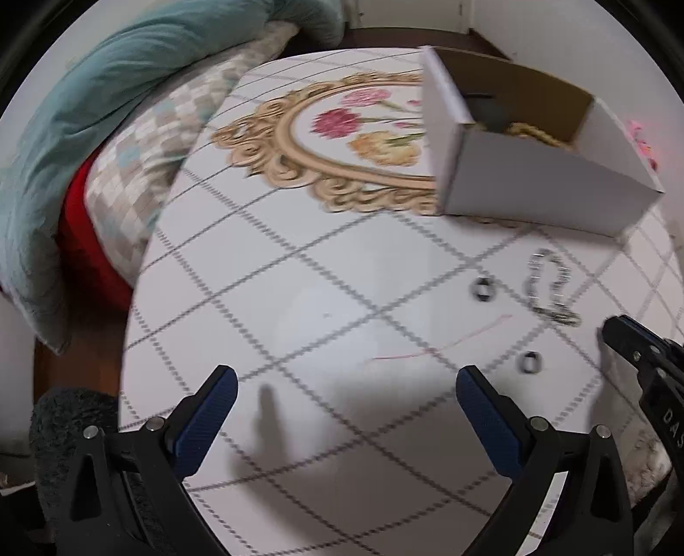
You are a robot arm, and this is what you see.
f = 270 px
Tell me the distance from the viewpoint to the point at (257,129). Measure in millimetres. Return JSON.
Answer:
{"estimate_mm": 221}
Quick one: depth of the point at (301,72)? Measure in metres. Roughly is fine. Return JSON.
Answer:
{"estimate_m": 0.26}
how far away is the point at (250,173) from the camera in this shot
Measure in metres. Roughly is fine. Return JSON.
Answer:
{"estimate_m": 0.20}
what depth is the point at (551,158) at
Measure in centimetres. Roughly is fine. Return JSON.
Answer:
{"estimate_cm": 9}
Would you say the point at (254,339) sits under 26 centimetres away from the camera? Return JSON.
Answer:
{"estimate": true}
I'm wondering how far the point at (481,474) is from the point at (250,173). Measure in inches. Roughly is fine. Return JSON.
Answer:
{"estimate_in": 10}
